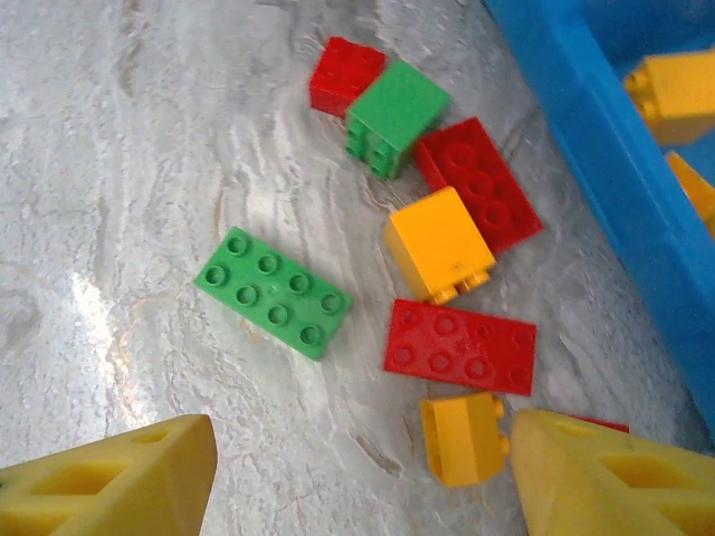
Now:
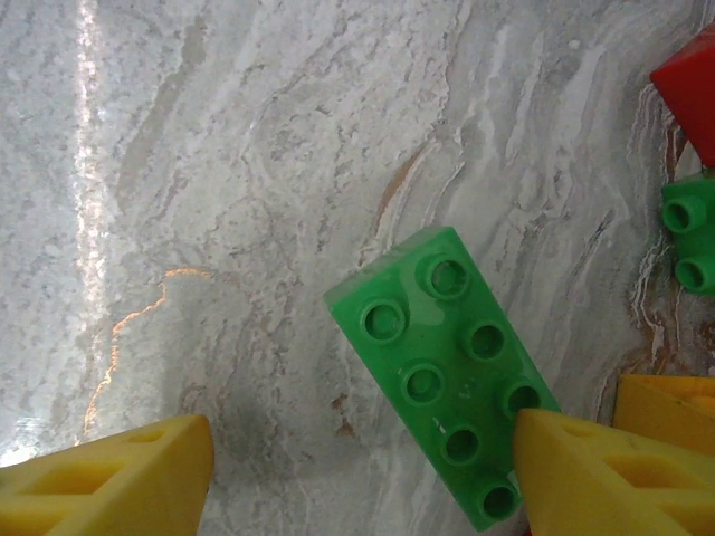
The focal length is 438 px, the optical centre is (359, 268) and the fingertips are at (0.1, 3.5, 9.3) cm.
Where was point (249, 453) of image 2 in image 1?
[211, 373]
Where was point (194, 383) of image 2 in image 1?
[168, 351]
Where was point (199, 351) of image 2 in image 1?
[163, 334]
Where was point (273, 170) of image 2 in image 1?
[159, 238]
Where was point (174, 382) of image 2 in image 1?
[158, 355]
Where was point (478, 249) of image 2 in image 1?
[272, 220]
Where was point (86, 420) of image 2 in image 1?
[124, 395]
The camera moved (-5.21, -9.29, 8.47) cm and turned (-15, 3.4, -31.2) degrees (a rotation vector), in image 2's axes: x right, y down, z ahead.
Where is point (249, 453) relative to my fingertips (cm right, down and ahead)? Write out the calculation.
In image 1: (211, 373)
Lens distortion: small
Corrected for the turn = (211, 373) rotated by (15, -3.4, 31.2) degrees = (180, 163)
Parallax in y = 163 - 453 = -290 px
Pixels from centre = 163 - 268 = -105 px
Depth = (focal length · move down - pixels from centre · move ahead) / parallax = (438 · (-9.29) - (-105) · 8.47) / (-290) = (-4069.02 - (-889.35)) / (-290) = -3179.67 / (-290) = 11.0 cm
Right of the camera = (x - centre x) · depth / focal length = (249 - 359) · 11.0 / 438 = -2.8 cm
Down from the camera = (y - centre y) · depth / focal length = (453 - 268) · 11.0 / 438 = 4.6 cm
Offset = (right, down, depth) - fingertips = (-2.8, 4.6, 11.0) - (0.1, 3.5, 9.3) = (-2.9, 1.1, 1.7) cm
Would closing now pinch that exact spot? maybe
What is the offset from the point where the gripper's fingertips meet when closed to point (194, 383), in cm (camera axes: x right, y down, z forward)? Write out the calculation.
In image 1: (168, 351)
Lens distortion: small
Corrected for the turn = (168, 351) rotated by (15, -3.4, 31.2) degrees = (149, 119)
Parallax in y = 119 - 383 = -264 px
Pixels from centre = 119 - 268 = -149 px
Depth = (focal length · move down - pixels from centre · move ahead) / parallax = (438 · (-9.29) - (-149) · 8.47) / (-264) = (-4069.02 - (-1262.03)) / (-264) = -2806.99 / (-264) = 10.6 cm
Right of the camera = (x - centre x) · depth / focal length = (194 - 359) · 10.6 / 438 = -4.0 cm
Down from the camera = (y - centre y) · depth / focal length = (383 - 268) · 10.6 / 438 = 2.8 cm
Offset = (right, down, depth) - fingertips = (-4.0, 2.8, 10.6) - (0.1, 3.5, 9.3) = (-4.1, -0.7, 1.3) cm
Would closing now pinch that exact spot? maybe
